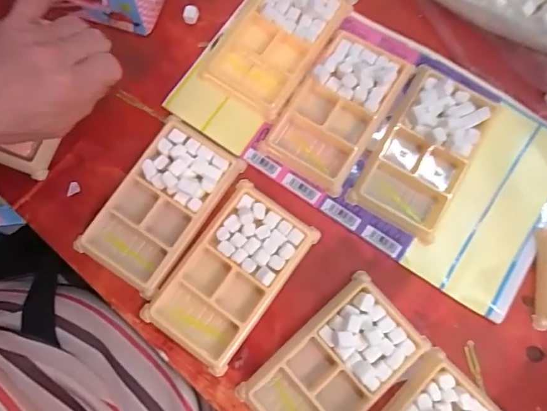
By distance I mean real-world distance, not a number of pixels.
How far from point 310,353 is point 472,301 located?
13.8 centimetres

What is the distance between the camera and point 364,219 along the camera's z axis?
36.6 centimetres

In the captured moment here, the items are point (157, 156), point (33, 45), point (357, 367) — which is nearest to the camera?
point (33, 45)

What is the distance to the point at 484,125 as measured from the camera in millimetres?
371

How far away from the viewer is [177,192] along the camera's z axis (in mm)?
360

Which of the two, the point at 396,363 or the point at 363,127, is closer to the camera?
the point at 396,363

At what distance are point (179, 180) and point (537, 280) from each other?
0.306m

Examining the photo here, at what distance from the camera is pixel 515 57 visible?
39.7 cm

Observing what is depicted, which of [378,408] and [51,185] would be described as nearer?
[378,408]

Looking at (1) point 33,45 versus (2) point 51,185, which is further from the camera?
(2) point 51,185

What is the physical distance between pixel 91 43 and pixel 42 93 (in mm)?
57

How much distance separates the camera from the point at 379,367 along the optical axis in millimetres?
335

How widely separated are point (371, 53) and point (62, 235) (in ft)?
1.018

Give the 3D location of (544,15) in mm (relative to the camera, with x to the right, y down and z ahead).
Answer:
(216, -151, 346)

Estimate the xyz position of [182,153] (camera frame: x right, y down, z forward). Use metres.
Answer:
(-0.078, -0.044, 0.370)

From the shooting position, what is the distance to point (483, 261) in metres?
0.360

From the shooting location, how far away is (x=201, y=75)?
38.9 centimetres

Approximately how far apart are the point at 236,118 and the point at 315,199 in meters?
0.100

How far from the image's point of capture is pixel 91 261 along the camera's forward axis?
1.191 ft

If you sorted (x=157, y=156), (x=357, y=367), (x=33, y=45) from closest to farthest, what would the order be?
(x=33, y=45) → (x=357, y=367) → (x=157, y=156)

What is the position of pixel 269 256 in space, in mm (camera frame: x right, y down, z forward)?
(-4, 42, 351)

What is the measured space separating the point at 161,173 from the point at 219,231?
6.9 cm

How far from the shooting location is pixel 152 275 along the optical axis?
1.139 feet
